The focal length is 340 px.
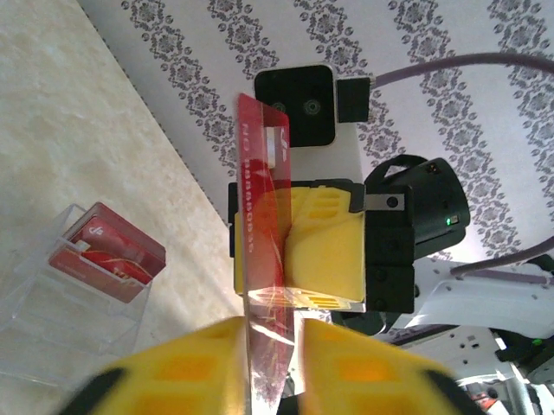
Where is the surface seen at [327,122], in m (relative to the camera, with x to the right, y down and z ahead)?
(0.030, -0.046, 0.179)

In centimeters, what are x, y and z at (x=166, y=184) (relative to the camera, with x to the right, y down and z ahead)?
(-17.0, -4.2, 55.4)

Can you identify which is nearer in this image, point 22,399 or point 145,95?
point 22,399

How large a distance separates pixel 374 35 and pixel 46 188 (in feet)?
1.79

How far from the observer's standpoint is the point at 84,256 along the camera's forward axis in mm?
289

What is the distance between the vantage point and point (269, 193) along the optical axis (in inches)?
3.53

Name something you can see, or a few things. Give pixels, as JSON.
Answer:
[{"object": "clear stand", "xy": [52, 303]}]

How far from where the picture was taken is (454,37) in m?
0.57

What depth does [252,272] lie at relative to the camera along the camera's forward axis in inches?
3.11

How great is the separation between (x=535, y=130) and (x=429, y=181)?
0.54 meters

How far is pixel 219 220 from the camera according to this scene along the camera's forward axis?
0.67m

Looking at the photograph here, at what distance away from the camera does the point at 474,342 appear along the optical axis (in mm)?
407

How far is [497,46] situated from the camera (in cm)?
56.4

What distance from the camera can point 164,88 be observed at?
655mm

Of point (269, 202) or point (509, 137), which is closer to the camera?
point (269, 202)

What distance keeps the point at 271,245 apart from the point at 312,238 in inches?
1.02

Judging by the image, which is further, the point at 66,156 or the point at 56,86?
the point at 56,86

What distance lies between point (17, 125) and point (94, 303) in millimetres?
200
